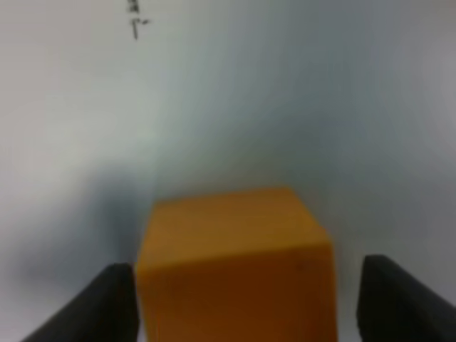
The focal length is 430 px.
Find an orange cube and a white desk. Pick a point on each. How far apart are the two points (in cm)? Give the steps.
Orange cube: pixel (235, 263), depth ≈ 9.1 cm
White desk: pixel (299, 100), depth ≈ 12.5 cm
Difference in the image plane ≈ 4.4 cm
Depth difference = 12.5 - 9.1 = 3.4 cm
Straight-line distance = √(difference in the image plane² + depth difference²) = √(4.4² + 3.4²) = 5.6 cm
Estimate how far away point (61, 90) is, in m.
0.118
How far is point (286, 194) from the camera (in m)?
0.123
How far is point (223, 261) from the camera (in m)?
0.091
